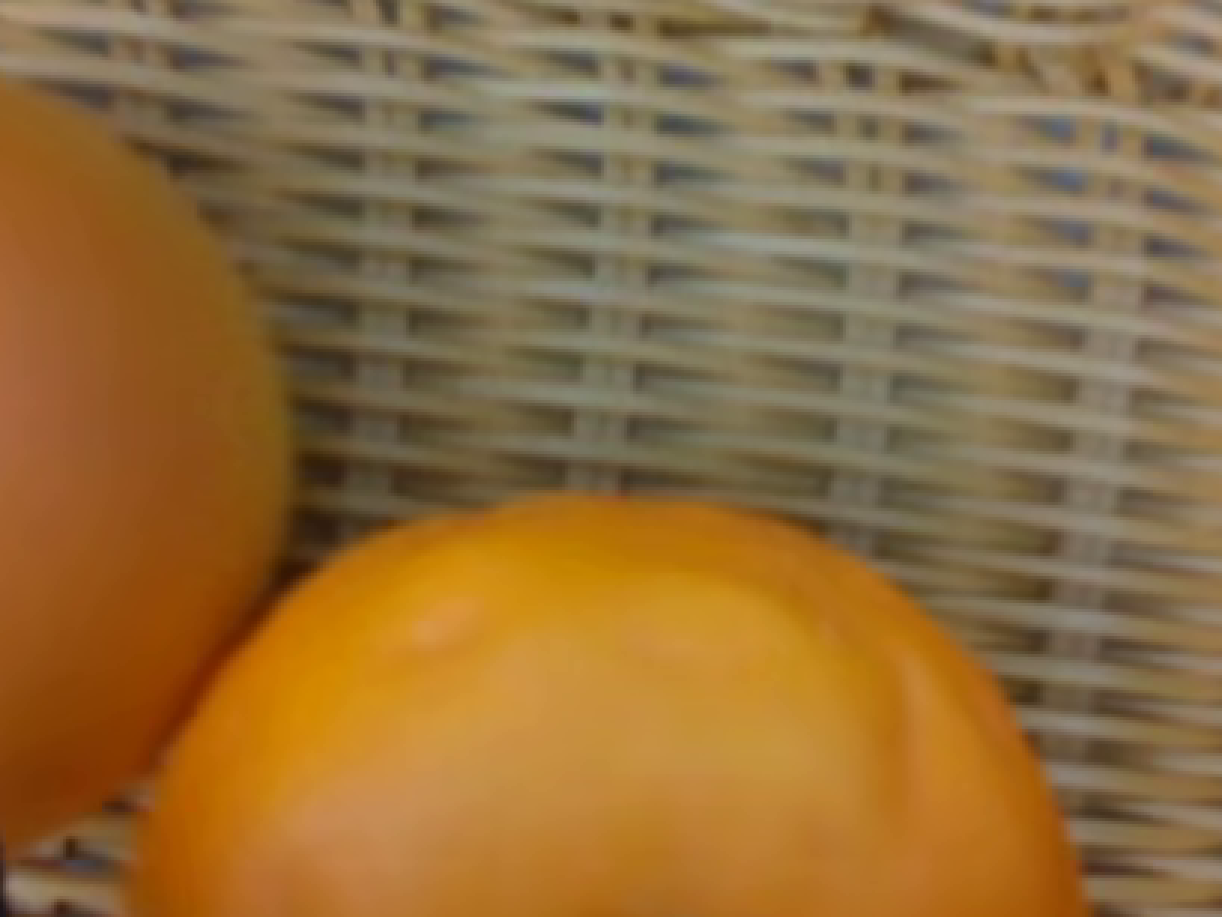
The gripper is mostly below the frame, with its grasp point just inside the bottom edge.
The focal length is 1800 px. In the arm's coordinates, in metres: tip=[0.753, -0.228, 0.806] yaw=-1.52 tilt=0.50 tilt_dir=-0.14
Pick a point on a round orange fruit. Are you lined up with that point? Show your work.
Round orange fruit: at (590, 819)
Spot straight below the gripper: (629, 885)
Offset right in the picture: about -0.003 m
Offset up in the picture: about 0.005 m
Picture right, in the arm's axes = (cos(yaw), sin(yaw)) = (cos(-1.52), sin(-1.52)) = (0.051, -0.999)
Picture up, in the arm's axes = (-sin(yaw), cos(yaw)) = (0.999, 0.051)
Move = offset right * picture right + offset up * picture up = -0.003 * (0.051, -0.999) + 0.005 * (0.999, 0.051) = (0.005, 0.003) m
Goal = tip + move = (0.753, -0.228) + (0.005, 0.003) = (0.758, -0.225) m
Distance to move = sqrt(0.005^2 + 0.003^2) = 0.006 m
Lined up (within 0.02 m)? 0.006 < 0.02, so yes
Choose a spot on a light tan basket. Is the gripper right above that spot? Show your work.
Light tan basket: at (954, 138)
Spot straight below the gripper: (629, 885)
Offset right in the picture: about 0.043 m
Offset up in the picture: about 0.070 m
Picture right, in the arm's axes = (cos(yaw), sin(yaw)) = (cos(-1.52), sin(-1.52)) = (0.051, -0.999)
Picture up, in the arm's axes = (-sin(yaw), cos(yaw)) = (0.999, 0.051)
Move = offset right * picture right + offset up * picture up = 0.043 * (0.051, -0.999) + 0.070 * (0.999, 0.051) = (0.072, -0.039) m
Goal = tip + move = (0.753, -0.228) + (0.072, -0.039) = (0.825, -0.267) m
Distance to move = sqrt(0.072^2 + (-0.039)^2) = 0.082 m
Lined up (within 0.02 m)? 0.082 >= 0.02, so no
